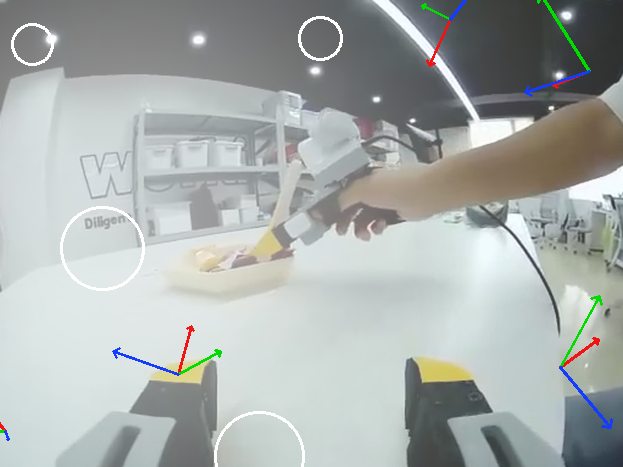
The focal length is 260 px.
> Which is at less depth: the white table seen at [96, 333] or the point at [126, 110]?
white table seen at [96, 333]
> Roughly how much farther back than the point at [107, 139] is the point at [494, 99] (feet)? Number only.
5.0
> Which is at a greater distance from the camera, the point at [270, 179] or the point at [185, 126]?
point at [270, 179]
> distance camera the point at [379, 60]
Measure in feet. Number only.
9.9
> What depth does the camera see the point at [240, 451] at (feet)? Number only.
0.3
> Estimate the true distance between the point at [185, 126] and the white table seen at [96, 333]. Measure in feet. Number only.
8.7
